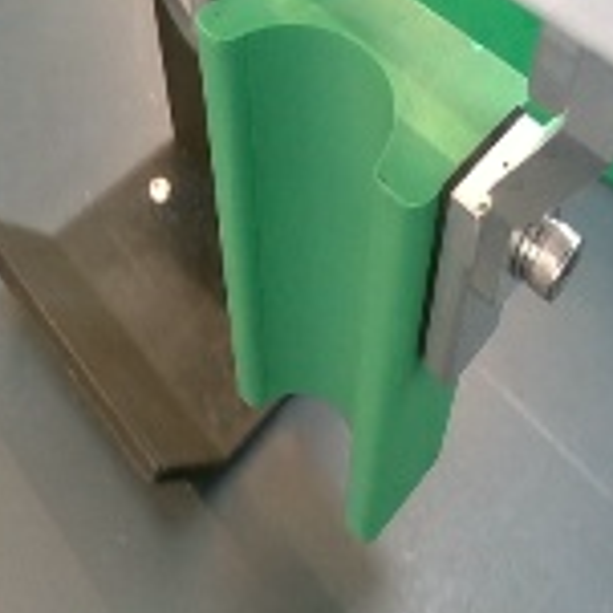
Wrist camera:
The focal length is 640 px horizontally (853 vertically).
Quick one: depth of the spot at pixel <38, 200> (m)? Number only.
0.310
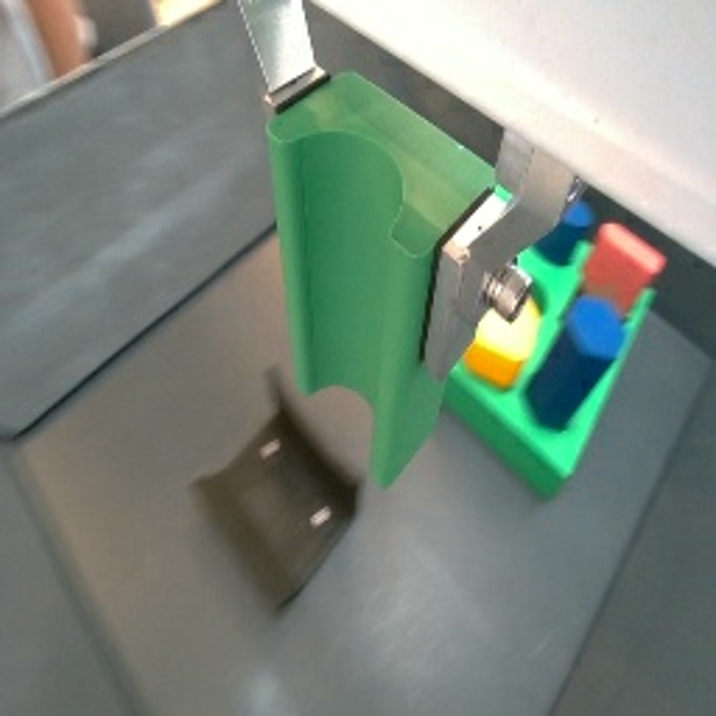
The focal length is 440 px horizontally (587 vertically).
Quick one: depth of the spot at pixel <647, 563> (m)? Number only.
0.408
